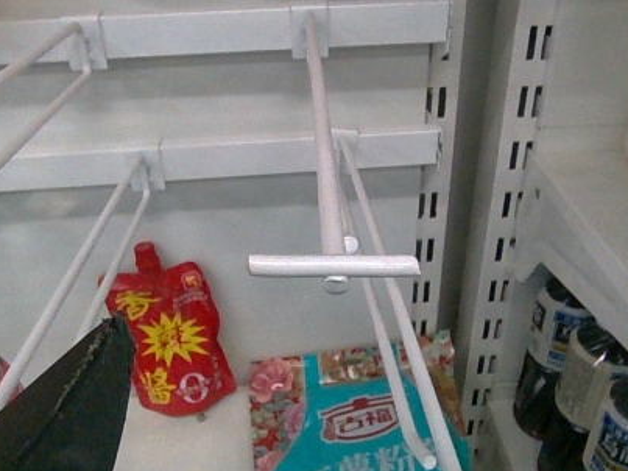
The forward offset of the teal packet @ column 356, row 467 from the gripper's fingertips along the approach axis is 0.246 metres.
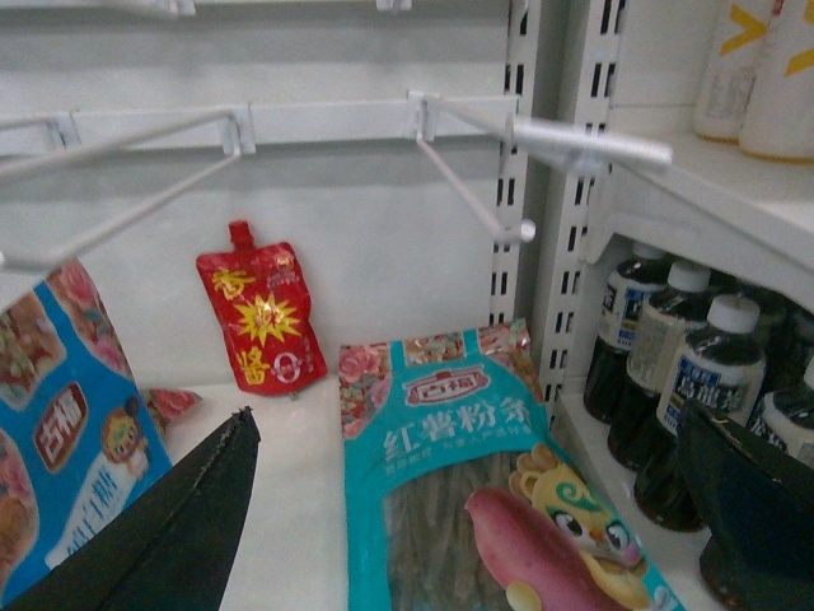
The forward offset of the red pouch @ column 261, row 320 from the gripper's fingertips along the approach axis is 0.350 metres.
